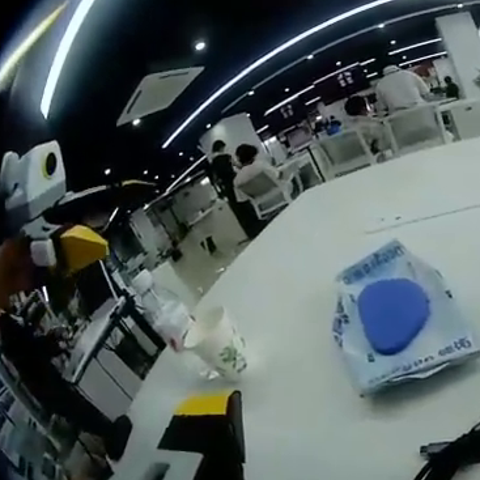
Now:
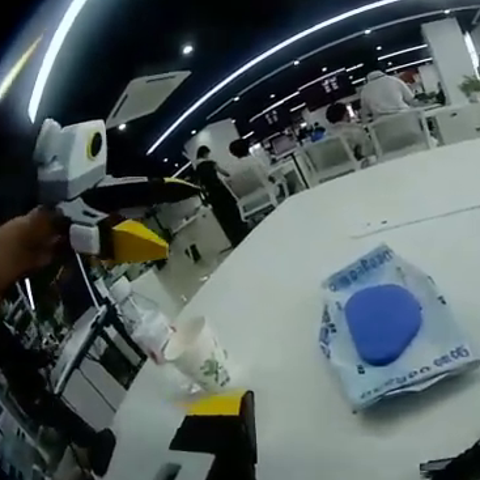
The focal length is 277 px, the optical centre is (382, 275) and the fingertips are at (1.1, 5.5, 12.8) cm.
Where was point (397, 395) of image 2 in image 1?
[403, 382]
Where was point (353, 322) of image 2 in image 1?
[365, 313]
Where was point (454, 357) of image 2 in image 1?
[457, 348]
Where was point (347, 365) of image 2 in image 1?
[358, 353]
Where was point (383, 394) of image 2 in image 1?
[389, 380]
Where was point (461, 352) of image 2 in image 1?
[463, 343]
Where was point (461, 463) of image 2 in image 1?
[457, 447]
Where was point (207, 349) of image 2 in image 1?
[226, 337]
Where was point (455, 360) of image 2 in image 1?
[458, 350]
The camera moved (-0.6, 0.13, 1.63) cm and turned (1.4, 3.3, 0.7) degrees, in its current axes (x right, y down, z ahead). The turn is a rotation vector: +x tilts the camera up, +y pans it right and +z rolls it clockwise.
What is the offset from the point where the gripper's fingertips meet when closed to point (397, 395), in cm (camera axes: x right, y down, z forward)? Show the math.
Match in image 1: (403, 382)
Lens distortion: small
With the camera's turn undone = (403, 382) rotated by (-1.4, -3.3, -0.7) degrees = (388, 389)
Shift in x = 388 - 397 = -9 px, too small to triangulate
Depth by eye ≈ 20.9 cm
Right of the camera ≈ 1.2 cm
Down from the camera ≈ 9.7 cm
Offset = (right, down, depth) - fingertips = (1.2, 9.7, 20.9) - (1.1, 5.5, 12.8) = (0.1, 4.2, 8.1) cm
Between the fingers? no
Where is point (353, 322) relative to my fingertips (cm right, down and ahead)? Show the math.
Match in image 1: (365, 313)
Lens distortion: small
With the camera's turn undone = (365, 313) rotated by (-1.4, -3.3, -0.7) degrees = (349, 320)
Shift in x = 349 - 353 = -4 px, too small to triangulate
Depth by eye ≈ 28.6 cm
Right of the camera = (x - centre x) · depth / focal length = (353 - 382) · 28.6 / 277 = -3.0 cm
Down from the camera = (y - centre y) · depth / focal length = (322 - 275) · 28.6 / 277 = 4.9 cm
Offset = (right, down, depth) - fingertips = (-3.0, 4.9, 28.6) - (1.1, 5.5, 12.8) = (-4.1, -0.6, 15.8) cm
Between the fingers? no
